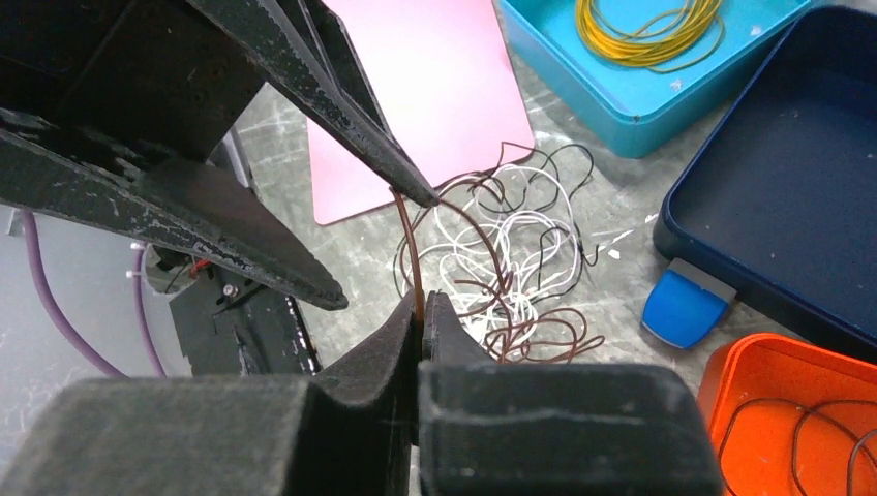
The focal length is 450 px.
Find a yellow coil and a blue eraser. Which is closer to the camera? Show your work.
Yellow coil: at (631, 49), depth ~ 37.1 cm
Blue eraser: at (689, 299), depth ~ 29.5 cm
Comparison: 29.5 < 37.1
Answer: blue eraser
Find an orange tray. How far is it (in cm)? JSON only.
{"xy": [768, 366], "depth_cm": 28.5}
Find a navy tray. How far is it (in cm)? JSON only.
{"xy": [768, 211], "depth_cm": 31.3}
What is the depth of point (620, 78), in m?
0.377
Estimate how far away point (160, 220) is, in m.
0.112
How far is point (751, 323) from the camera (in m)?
0.298
